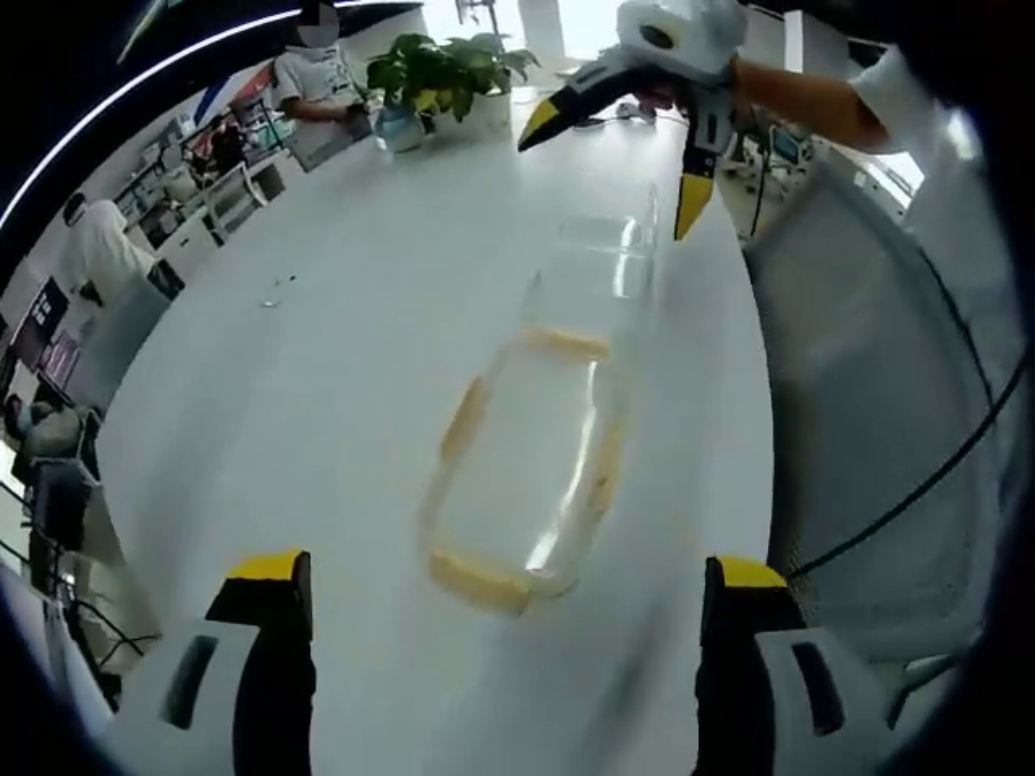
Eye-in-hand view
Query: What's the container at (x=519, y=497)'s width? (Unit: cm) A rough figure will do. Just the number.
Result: 11
